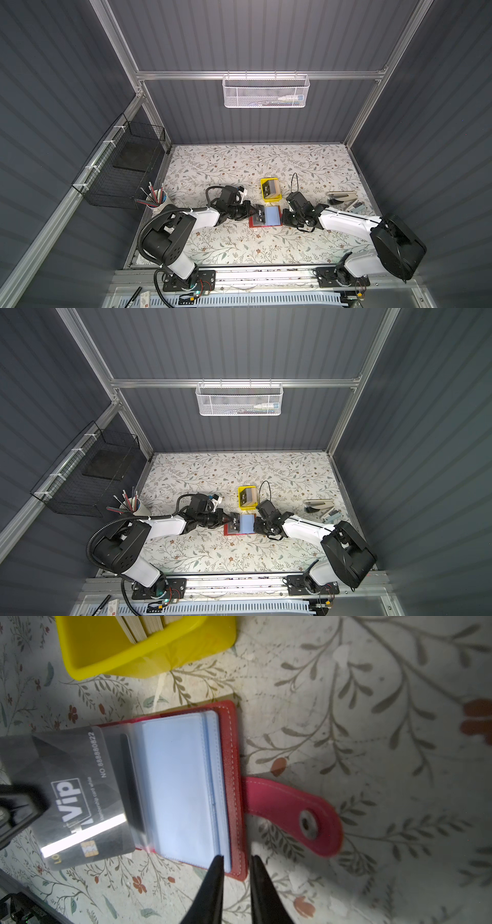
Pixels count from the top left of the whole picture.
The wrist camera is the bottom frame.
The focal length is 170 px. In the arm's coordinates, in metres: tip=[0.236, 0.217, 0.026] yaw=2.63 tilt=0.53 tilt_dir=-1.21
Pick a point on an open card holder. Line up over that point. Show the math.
Open card holder: pixel (231, 765)
Going straight down, the gripper lands at: (247, 853)
Offset right in the picture: about -0.007 m
Offset up in the picture: about 0.052 m
Picture right, in the arm's axes = (cos(yaw), sin(yaw)) = (cos(2.63), sin(2.63)) = (-0.872, 0.490)
Picture up, in the arm's axes = (-sin(yaw), cos(yaw)) = (-0.490, -0.872)
Move = offset right * picture right + offset up * picture up = -0.007 * (-0.872, 0.490) + 0.052 * (-0.490, -0.872) = (-0.019, -0.049) m
Target = tip + move = (0.236, 0.217) + (-0.019, -0.049) = (0.217, 0.168) m
Length of the move = sqrt((-0.019)^2 + (-0.049)^2) = 0.053 m
Lined up before the move (within 0.02 m)? 0.053 >= 0.02, so no
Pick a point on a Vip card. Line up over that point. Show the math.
Vip card: pixel (80, 797)
Going straight down, the gripper lands at: (247, 853)
Offset right in the picture: about -0.096 m
Offset up in the picture: about 0.031 m
Picture right, in the arm's axes = (cos(yaw), sin(yaw)) = (cos(2.63), sin(2.63)) = (-0.872, 0.490)
Picture up, in the arm's axes = (-sin(yaw), cos(yaw)) = (-0.490, -0.872)
Move = offset right * picture right + offset up * picture up = -0.096 * (-0.872, 0.490) + 0.031 * (-0.490, -0.872) = (0.069, -0.074) m
Target = tip + move = (0.236, 0.217) + (0.069, -0.074) = (0.305, 0.143) m
Length of the move = sqrt(0.069^2 + (-0.074)^2) = 0.101 m
Lined up before the move (within 0.02 m)? 0.101 >= 0.02, so no
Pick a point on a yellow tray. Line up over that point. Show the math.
Yellow tray: pixel (119, 661)
Going straight down, the gripper lands at: (247, 853)
Offset right in the picture: about -0.047 m
Offset up in the picture: about 0.096 m
Picture right, in the arm's axes = (cos(yaw), sin(yaw)) = (cos(2.63), sin(2.63)) = (-0.872, 0.490)
Picture up, in the arm's axes = (-sin(yaw), cos(yaw)) = (-0.490, -0.872)
Move = offset right * picture right + offset up * picture up = -0.047 * (-0.872, 0.490) + 0.096 * (-0.490, -0.872) = (-0.006, -0.107) m
Target = tip + move = (0.236, 0.217) + (-0.006, -0.107) = (0.230, 0.110) m
Length of the move = sqrt((-0.006)^2 + (-0.107)^2) = 0.107 m
Lined up before the move (within 0.02 m)? 0.107 >= 0.02, so no
